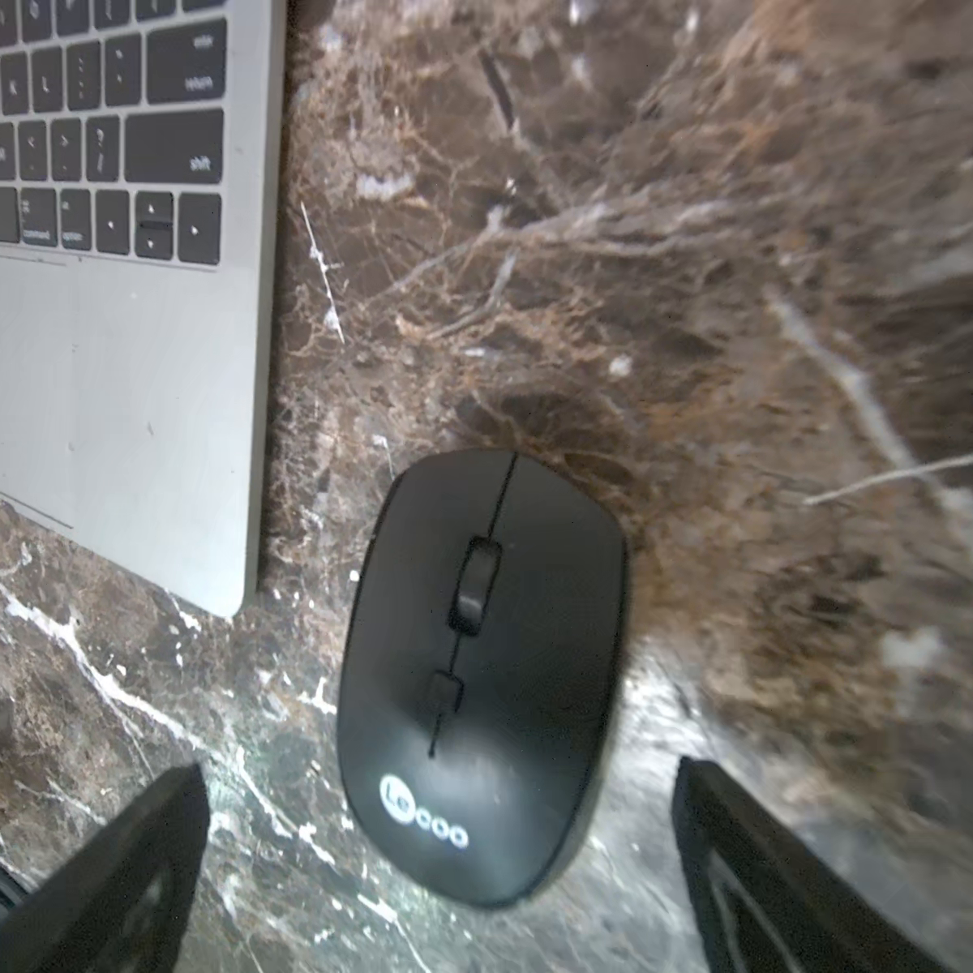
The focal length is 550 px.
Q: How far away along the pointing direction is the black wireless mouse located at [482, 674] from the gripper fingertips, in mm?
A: 15 millimeters from the fingertips.
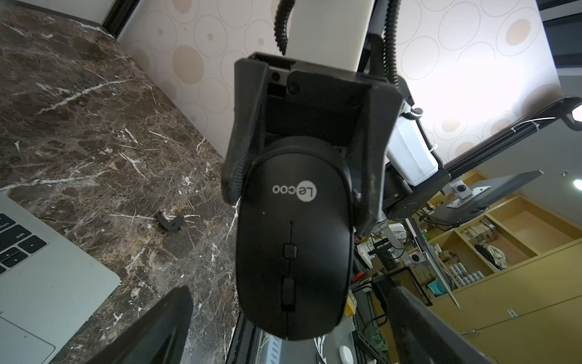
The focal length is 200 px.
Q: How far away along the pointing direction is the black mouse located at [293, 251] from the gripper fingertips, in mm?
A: 8 millimeters from the fingertips.
